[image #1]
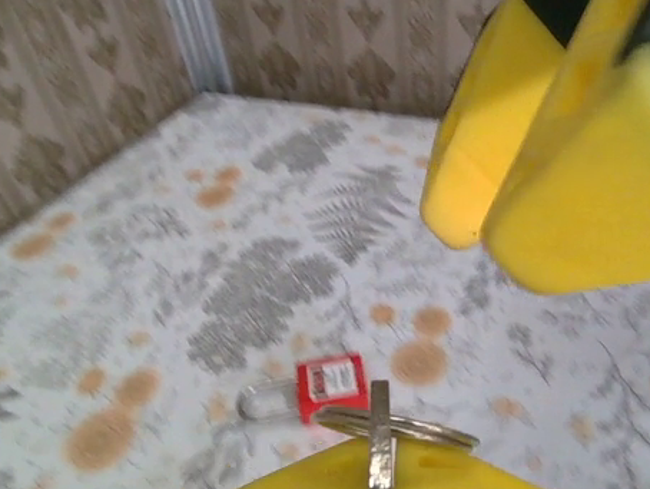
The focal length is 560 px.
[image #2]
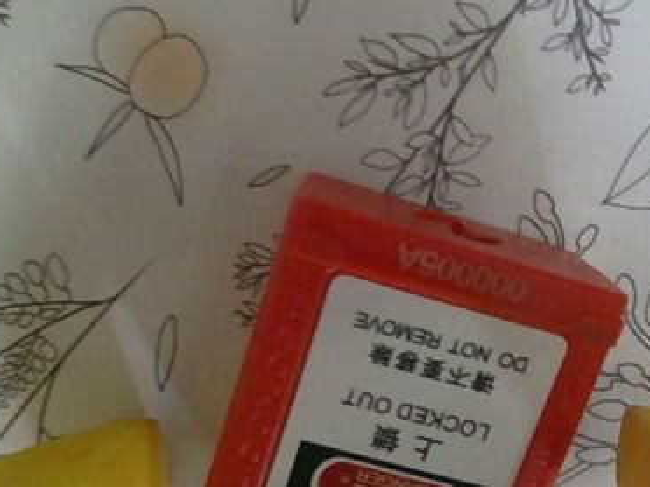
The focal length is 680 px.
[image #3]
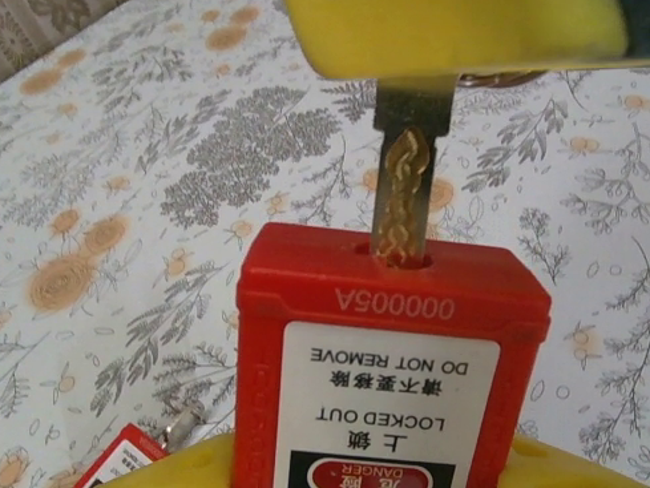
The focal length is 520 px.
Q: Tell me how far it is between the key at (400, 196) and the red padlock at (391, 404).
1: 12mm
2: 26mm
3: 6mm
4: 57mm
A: 2: 26mm
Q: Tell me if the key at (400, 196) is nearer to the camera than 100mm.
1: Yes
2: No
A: 1: Yes
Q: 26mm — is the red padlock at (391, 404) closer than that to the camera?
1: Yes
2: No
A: 2: No
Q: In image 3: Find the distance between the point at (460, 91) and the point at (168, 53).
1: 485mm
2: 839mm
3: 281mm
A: 3: 281mm
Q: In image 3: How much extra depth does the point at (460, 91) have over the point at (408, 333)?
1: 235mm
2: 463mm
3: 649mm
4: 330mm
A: 4: 330mm
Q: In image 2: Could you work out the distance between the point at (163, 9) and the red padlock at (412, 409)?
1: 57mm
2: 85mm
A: 1: 57mm
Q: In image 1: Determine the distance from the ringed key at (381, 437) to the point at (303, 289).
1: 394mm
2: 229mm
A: 1: 394mm
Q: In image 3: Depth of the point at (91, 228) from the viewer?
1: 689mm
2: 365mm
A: 2: 365mm
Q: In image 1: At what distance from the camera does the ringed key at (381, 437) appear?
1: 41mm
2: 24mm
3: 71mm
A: 3: 71mm
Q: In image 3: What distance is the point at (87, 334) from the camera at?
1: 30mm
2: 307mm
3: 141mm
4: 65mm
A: 2: 307mm
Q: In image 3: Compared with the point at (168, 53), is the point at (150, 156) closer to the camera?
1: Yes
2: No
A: 1: Yes
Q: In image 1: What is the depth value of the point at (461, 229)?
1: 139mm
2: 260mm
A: 1: 139mm
